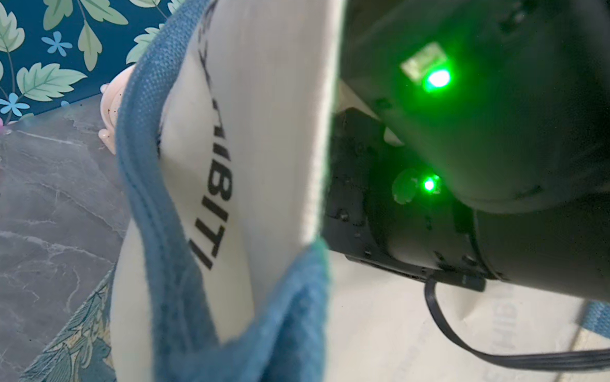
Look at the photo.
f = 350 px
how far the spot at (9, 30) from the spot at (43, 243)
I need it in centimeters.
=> The distance is about 23.3 cm.
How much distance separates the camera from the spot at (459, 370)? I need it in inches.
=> About 8.2 in from the camera.
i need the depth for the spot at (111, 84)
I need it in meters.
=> That's 0.403 m.
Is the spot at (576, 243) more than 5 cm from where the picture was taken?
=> yes
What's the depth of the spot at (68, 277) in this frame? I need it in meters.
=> The camera is 0.329 m from the spot at (68, 277).
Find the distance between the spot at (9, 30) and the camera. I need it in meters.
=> Roughly 0.389 m.
